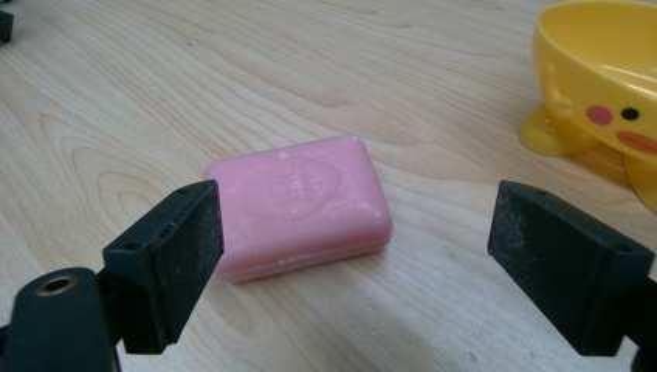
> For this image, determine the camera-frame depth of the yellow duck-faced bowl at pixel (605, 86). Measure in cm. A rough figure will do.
13 cm
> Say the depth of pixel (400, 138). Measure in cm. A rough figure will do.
19 cm
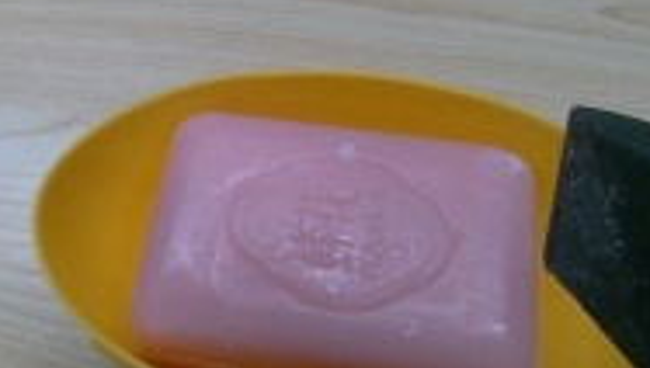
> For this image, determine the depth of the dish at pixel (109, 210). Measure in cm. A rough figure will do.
16 cm
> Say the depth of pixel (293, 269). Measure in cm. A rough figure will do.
15 cm
